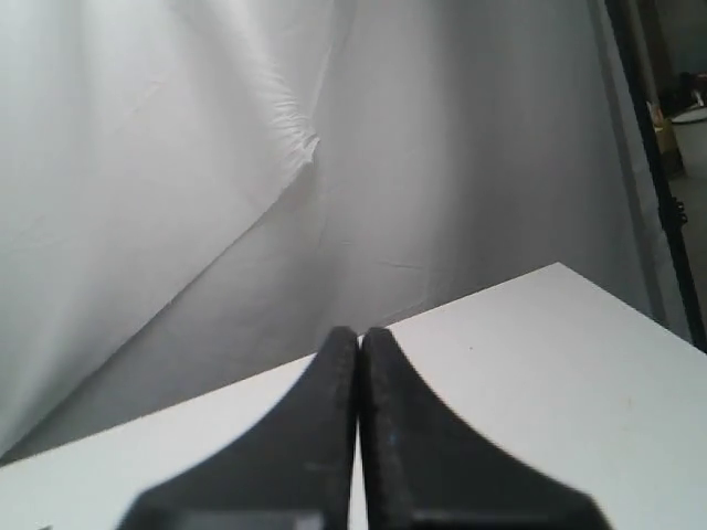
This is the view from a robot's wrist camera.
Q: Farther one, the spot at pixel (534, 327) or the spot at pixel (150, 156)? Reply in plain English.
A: Comparing how far the spot at pixel (534, 327) and the spot at pixel (150, 156) are from the camera, the farther is the spot at pixel (150, 156).
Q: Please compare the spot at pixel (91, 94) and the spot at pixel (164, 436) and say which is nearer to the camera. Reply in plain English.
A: Of the spot at pixel (91, 94) and the spot at pixel (164, 436), the lower depth value goes to the spot at pixel (164, 436).
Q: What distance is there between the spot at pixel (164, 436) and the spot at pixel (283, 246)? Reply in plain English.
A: The straight-line distance between the spot at pixel (164, 436) and the spot at pixel (283, 246) is 33.7 centimeters.
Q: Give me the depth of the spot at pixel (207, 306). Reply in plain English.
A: The image puts the spot at pixel (207, 306) at a depth of 88.4 centimeters.
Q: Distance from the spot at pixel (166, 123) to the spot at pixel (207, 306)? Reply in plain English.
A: The segment joining the spot at pixel (207, 306) and the spot at pixel (166, 123) has a length of 29.3 centimeters.
